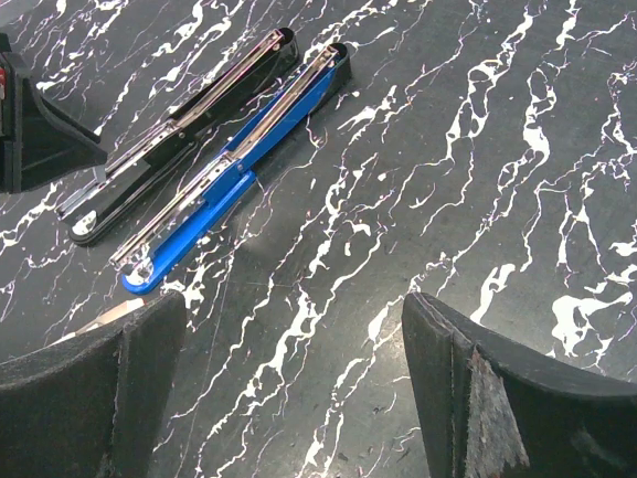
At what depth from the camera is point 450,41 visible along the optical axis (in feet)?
1.29

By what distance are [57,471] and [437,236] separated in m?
0.30

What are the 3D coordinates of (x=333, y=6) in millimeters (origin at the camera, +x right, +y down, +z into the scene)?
(16, -237, 446)

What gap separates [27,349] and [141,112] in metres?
0.26

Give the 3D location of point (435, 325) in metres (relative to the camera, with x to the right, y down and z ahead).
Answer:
(0.031, 0.023, 0.113)

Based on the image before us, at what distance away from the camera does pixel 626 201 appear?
0.30 meters

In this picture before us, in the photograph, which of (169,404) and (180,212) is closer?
(169,404)

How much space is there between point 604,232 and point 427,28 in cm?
23.8

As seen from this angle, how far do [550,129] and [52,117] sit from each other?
0.37 metres

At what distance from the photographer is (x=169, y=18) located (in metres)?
0.51

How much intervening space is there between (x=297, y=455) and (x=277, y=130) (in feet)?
0.86

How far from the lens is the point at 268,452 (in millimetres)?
309

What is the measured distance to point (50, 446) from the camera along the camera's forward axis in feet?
0.23

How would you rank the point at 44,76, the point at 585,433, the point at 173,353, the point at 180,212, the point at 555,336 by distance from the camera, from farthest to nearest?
the point at 44,76 > the point at 180,212 > the point at 555,336 > the point at 173,353 > the point at 585,433

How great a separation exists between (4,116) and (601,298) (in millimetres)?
405

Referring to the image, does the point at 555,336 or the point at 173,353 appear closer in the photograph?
the point at 173,353

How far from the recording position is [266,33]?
1.501 ft

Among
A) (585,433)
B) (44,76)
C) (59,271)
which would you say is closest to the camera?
(585,433)

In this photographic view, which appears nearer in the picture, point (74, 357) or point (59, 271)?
point (74, 357)

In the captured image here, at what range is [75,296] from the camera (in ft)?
1.32

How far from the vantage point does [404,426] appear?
0.956 ft

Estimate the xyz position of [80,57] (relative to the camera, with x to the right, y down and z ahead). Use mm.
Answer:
(-289, -219, 526)

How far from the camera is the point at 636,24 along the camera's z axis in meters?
0.35
